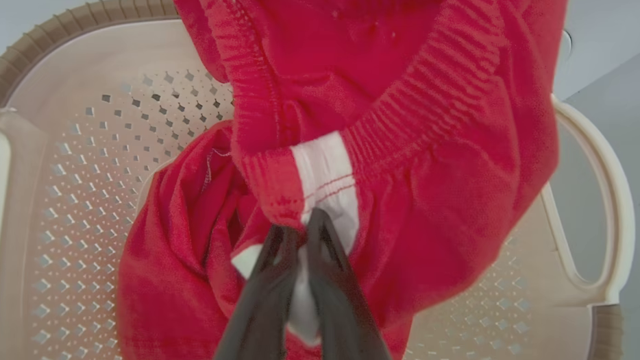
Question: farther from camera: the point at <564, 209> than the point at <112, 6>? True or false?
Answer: True

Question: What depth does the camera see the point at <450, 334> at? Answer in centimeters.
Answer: 19.0 centimetres

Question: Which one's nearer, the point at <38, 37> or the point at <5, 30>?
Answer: The point at <38, 37>

